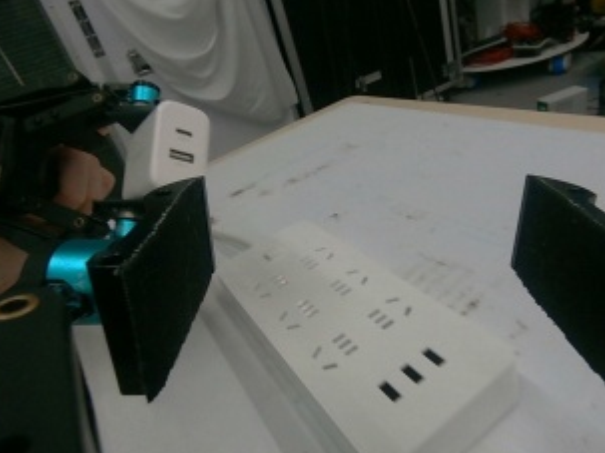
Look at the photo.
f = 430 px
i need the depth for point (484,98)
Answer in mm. It's 2467 millimeters away.
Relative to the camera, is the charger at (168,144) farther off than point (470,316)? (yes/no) no
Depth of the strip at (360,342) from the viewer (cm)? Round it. 23 centimeters from the camera.
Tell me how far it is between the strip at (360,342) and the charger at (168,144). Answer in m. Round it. ~0.14 meters
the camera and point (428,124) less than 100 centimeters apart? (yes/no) yes
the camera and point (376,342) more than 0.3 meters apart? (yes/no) no
